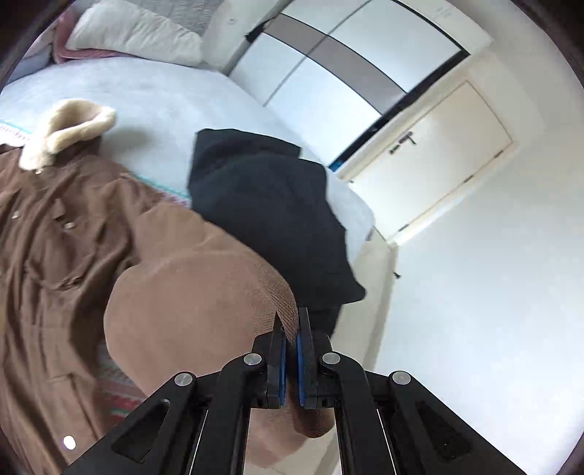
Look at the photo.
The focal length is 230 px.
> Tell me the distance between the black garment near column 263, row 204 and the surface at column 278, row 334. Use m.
Around 0.36 metres
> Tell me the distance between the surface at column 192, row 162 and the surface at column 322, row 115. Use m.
Around 1.52 metres
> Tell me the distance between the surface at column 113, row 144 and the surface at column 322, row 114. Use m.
Around 1.64 metres
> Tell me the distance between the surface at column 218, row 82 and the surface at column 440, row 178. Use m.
Around 2.07 metres
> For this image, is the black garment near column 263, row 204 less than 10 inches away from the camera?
No
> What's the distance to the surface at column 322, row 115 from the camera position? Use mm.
Around 1586 millimetres
